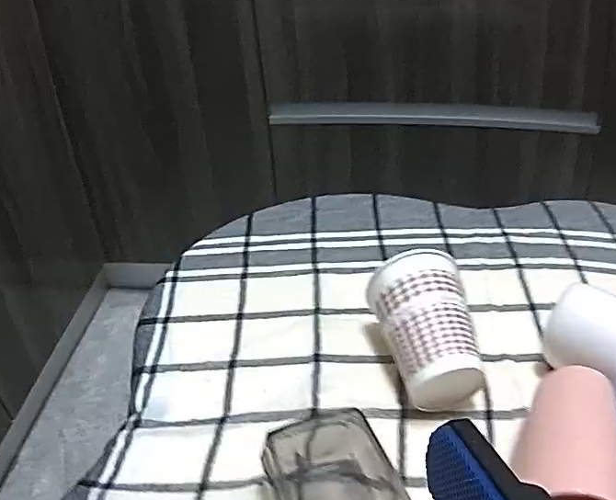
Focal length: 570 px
1. So how far away from us is pixel column 347, row 372 in this picture? Answer in a sentence.
Pixel column 347, row 372 appears at a camera distance of 404 millimetres.
2. In this image, which is closer: pixel column 507, row 199 or pixel column 507, row 497? Answer in a sentence.
Between pixel column 507, row 199 and pixel column 507, row 497, the one more in the foreground is pixel column 507, row 497.
3. What distance separates pixel column 110, row 111 from the camera? Tell me briefly.
The depth of pixel column 110, row 111 is 978 millimetres.
4. Find which of pixel column 532, row 20 and pixel column 443, row 451 lies farther from the camera. Answer in a sentence.
Comparing how far pixel column 532, row 20 and pixel column 443, row 451 are from the camera, the farther is pixel column 532, row 20.
5. Find the real distance, not the image one, between pixel column 605, row 126 and pixel column 532, row 20. Reply in plain English.
Straight-line distance, pixel column 605, row 126 to pixel column 532, row 20: 238 millimetres.
6. How much distance separates the camera from pixel column 605, row 126? Tell me briefly.
Pixel column 605, row 126 sits 906 millimetres from the camera.
7. How far off is pixel column 443, row 451 from pixel column 110, row 111? Answer in a sentence.
Measured in 3D, the distance from pixel column 110, row 111 to pixel column 443, row 451 is 998 millimetres.
